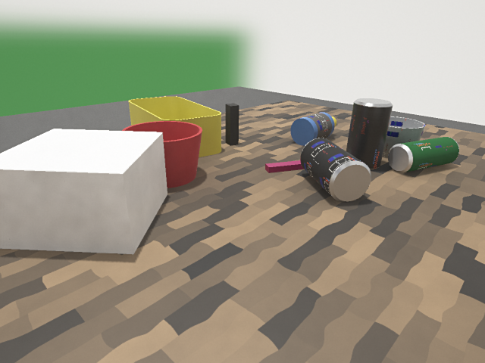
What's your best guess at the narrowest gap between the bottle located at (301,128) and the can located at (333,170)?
~134 mm
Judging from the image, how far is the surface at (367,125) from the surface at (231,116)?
~275 mm
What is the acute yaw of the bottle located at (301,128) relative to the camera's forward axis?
~42°
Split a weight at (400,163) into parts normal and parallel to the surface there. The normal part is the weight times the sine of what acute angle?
~0°
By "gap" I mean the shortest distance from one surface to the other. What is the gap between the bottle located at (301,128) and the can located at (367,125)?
~89 mm
